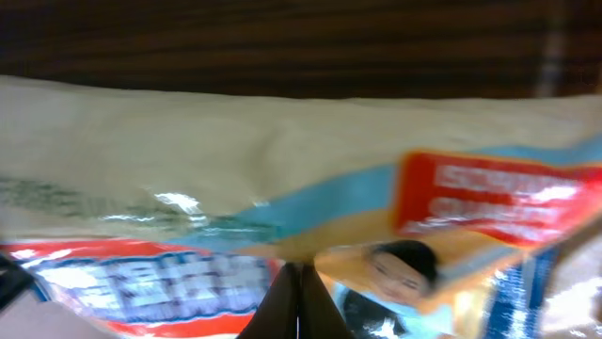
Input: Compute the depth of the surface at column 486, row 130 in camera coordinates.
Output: 7.9 centimeters.
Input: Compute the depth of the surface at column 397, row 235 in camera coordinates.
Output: 9.3 centimeters.
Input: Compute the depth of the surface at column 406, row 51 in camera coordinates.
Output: 7.5 centimeters.
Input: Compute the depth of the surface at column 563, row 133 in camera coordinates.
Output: 7.5 centimeters.
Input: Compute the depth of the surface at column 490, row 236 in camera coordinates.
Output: 8.8 centimeters.
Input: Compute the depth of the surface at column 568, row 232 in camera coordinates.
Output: 8.5 centimeters.
